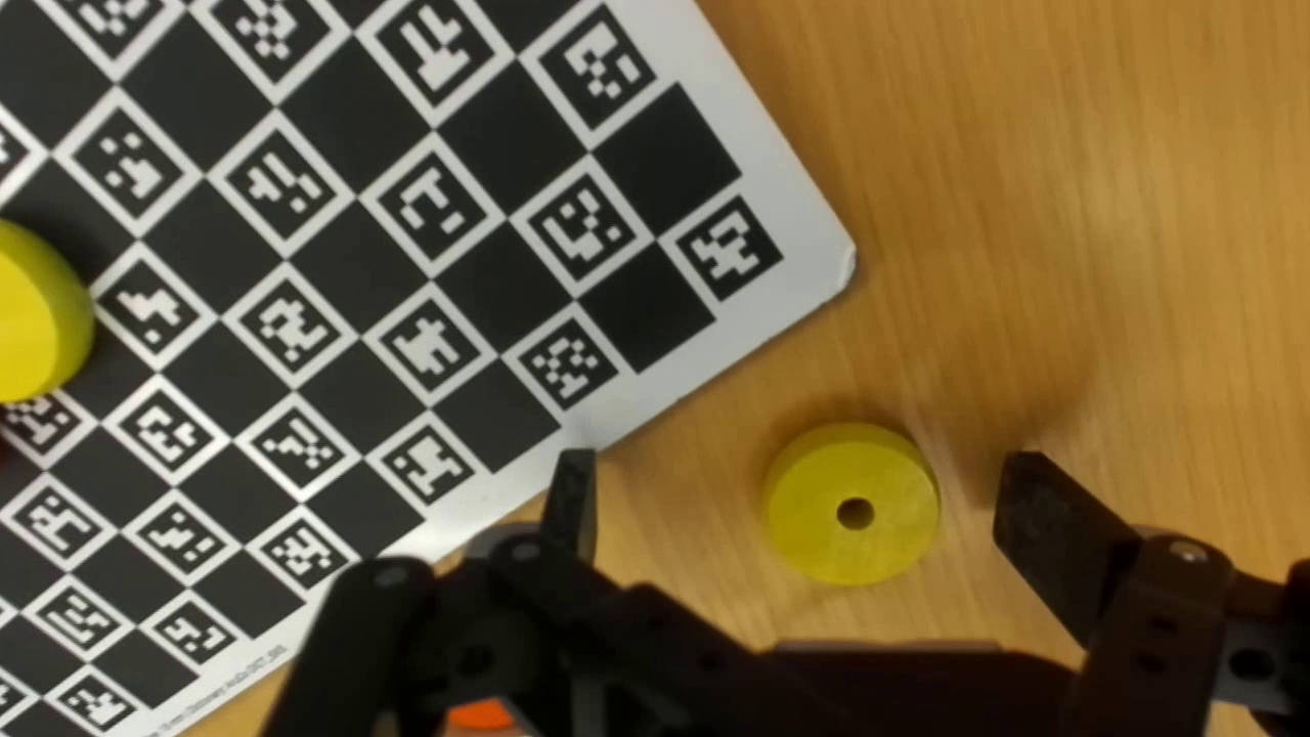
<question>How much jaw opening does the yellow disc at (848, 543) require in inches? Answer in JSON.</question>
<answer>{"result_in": 1.4}</answer>
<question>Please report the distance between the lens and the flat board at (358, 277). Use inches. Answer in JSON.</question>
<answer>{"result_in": 5.7}</answer>
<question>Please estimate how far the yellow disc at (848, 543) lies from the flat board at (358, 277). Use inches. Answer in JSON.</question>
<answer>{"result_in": 4.5}</answer>
